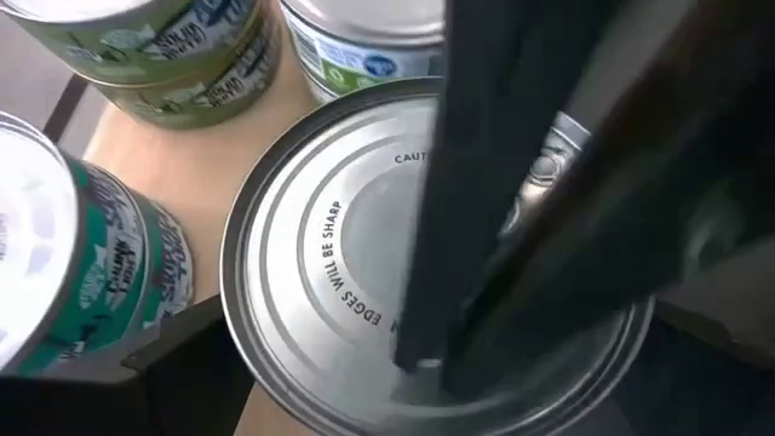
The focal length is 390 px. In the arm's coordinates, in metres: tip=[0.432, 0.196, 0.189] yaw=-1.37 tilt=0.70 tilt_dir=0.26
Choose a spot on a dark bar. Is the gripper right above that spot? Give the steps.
Dark bar: pixel (484, 182)
Where the gripper would land: (427, 290)
Offset right in the picture ≈ 0.005 m
Offset up in the picture ≈ 0.000 m
Picture right, in the arm's axes = (cos(yaw), sin(yaw)) = (cos(-1.37), sin(-1.37)) = (0.199, -0.980)
Picture up, in the arm's axes = (-sin(yaw), cos(yaw)) = (0.980, 0.199)
Move = offset right × picture right + offset up × picture up = 0.005 × (0.199, -0.980) + 0.000 × (0.980, 0.199) = (0.001, -0.005) m
Target = tip + move = (0.432, 0.196) + (0.001, -0.005) = (0.433, 0.191) m
Distance to move = √(0.001² + (-0.005)²) = 0.005 m
Lined up (within 0.02 m)? 0.005 < 0.02, so yes
